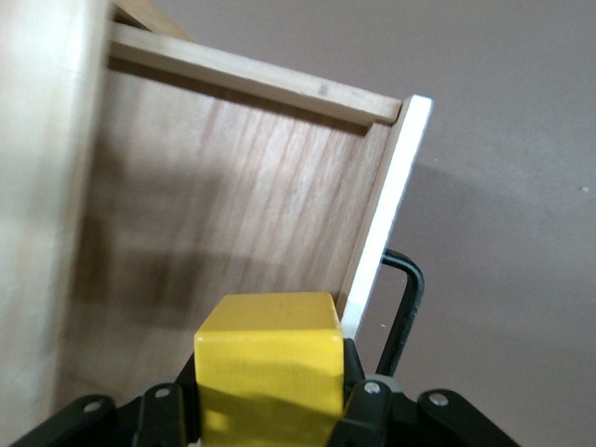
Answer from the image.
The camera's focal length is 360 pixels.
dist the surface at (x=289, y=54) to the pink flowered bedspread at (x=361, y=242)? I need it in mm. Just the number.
Not found
